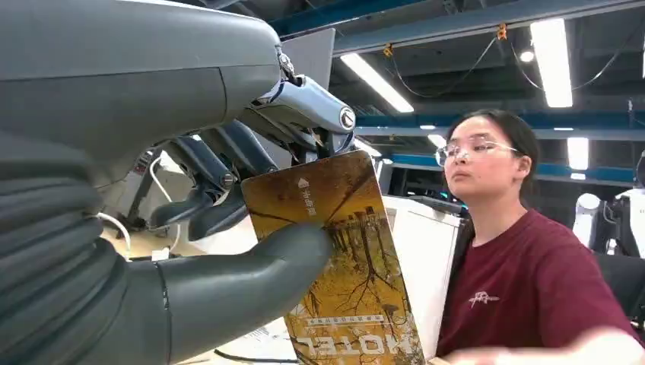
Q: Need depth of the spot at 414,216 from the camera. Tell me briefly.
A: Depth: 45.6 cm.
